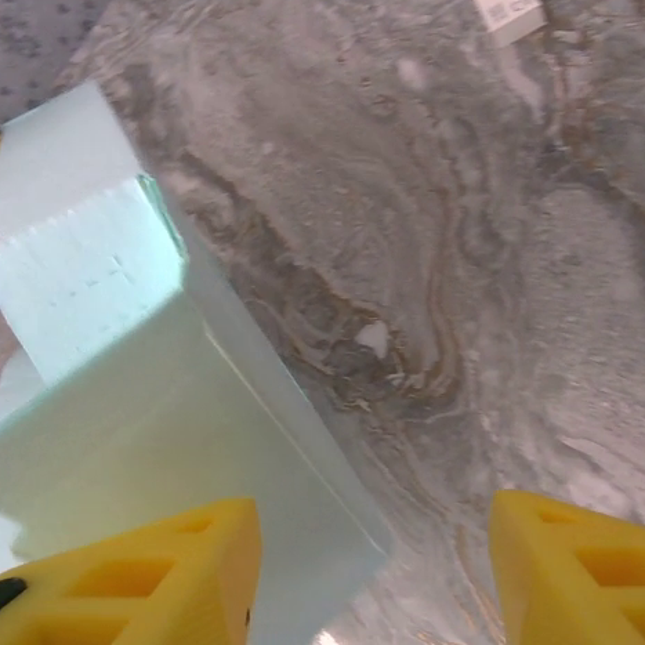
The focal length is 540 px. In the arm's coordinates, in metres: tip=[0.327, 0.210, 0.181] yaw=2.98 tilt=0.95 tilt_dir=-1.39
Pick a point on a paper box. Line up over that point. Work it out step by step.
Paper box: at (185, 424)
Spot straight below the gripper: (538, 539)
Offset right in the picture ≈ -0.024 m
Offset up in the picture ≈ 0.014 m
Picture right, in the arm's axes = (cos(yaw), sin(yaw)) = (cos(2.98), sin(2.98)) = (-0.987, 0.161)
Picture up, in the arm's axes = (-sin(yaw), cos(yaw)) = (-0.161, -0.987)
Move = offset right × picture right + offset up × picture up = -0.024 × (-0.987, 0.161) + 0.014 × (-0.161, -0.987) = (0.021, -0.018) m
Goal = tip + move = (0.327, 0.210) + (0.021, -0.018) = (0.348, 0.192) m
Distance to move = √(0.021² + (-0.018)²) = 0.028 m
Lined up before the move (within 0.02 m)? 0.028 ≥ 0.02, so no
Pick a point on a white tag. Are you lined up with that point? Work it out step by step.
White tag: at (504, 3)
Spot straight below the gripper: (538, 539)
Offset right in the picture ≈ 0.027 m, ignoring height (the point only appears left of the landing spot because of the viewpoint)
Offset up in the picture ≈ 0.289 m
Picture right, in the arm's axes = (cos(yaw), sin(yaw)) = (cos(2.98), sin(2.98)) = (-0.987, 0.161)
Picture up, in the arm's axes = (-sin(yaw), cos(yaw)) = (-0.161, -0.987)
Move = offset right × picture right + offset up × picture up = 0.027 × (-0.987, 0.161) + 0.289 × (-0.161, -0.987) = (-0.073, -0.281) m
Goal = tip + move = (0.327, 0.210) + (-0.073, -0.281) = (0.254, -0.071) m
Distance to move = √((-0.073)² + (-0.281)²) = 0.290 m
Lined up (within 0.02 m)? 0.290 ≥ 0.02, so no
